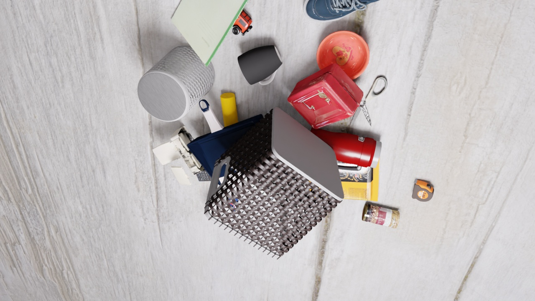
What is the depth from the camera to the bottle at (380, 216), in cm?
120.7
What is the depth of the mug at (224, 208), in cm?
132.7
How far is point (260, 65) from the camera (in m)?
0.981
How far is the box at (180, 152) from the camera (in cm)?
117.7
